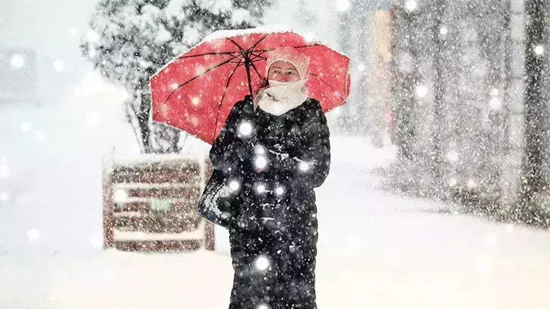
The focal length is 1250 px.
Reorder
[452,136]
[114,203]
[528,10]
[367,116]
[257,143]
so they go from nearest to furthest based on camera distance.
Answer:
[257,143]
[114,203]
[528,10]
[452,136]
[367,116]

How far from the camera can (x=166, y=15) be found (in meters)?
17.8

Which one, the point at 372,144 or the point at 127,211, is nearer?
the point at 127,211

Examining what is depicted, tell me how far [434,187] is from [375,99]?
12348 mm

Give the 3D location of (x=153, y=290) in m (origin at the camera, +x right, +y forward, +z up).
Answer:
(-1.04, 10.79, -1.17)

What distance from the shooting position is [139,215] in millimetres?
14359

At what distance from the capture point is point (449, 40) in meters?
21.4

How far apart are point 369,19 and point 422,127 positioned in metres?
19.4

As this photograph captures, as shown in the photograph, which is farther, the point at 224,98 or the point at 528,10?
the point at 528,10

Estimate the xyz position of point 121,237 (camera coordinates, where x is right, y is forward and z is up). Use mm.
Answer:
(-1757, 14352, -952)

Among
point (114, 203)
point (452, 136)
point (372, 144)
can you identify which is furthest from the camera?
point (372, 144)

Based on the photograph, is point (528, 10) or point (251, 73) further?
point (528, 10)

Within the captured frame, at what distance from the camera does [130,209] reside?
14445 millimetres

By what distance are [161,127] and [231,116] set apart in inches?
498

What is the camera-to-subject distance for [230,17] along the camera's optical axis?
17922 millimetres

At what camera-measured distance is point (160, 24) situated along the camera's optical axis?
58.6 feet

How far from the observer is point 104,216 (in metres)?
14.3

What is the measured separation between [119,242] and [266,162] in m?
8.23

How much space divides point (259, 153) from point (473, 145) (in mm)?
13752

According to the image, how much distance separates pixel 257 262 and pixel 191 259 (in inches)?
272

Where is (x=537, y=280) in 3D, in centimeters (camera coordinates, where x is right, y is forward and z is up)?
(240, 1146, -115)

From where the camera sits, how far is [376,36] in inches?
1119

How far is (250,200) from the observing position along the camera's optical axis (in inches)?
252
